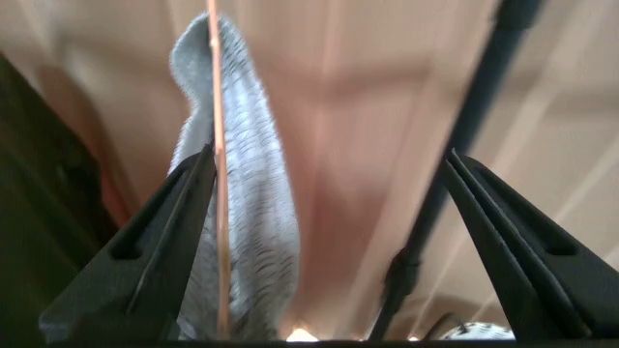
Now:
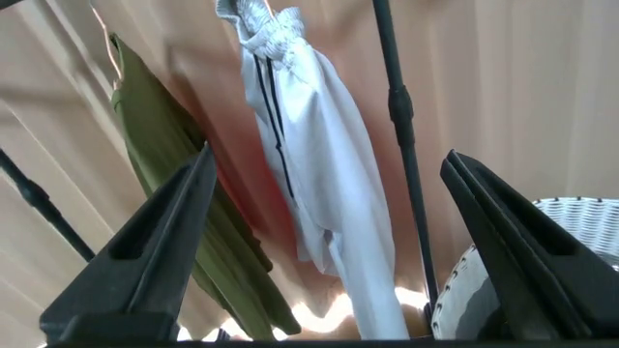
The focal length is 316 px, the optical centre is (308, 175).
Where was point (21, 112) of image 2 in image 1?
out of view
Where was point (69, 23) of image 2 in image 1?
out of view
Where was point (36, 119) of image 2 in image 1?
out of view
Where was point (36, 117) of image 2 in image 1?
out of view
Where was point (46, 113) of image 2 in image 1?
out of view
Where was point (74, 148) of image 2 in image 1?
out of view
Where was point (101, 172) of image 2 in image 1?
out of view
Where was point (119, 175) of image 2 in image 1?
out of view
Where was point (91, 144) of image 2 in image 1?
out of view
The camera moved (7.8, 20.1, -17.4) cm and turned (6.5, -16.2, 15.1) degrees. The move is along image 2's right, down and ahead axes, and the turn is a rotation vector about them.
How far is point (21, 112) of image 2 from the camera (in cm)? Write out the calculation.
In image 1: out of view, so can't triangulate
Estimated depth ≈ 64.4 cm
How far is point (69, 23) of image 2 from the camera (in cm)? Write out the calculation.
In image 1: out of view, so can't triangulate
Estimated depth ≈ 56.2 cm
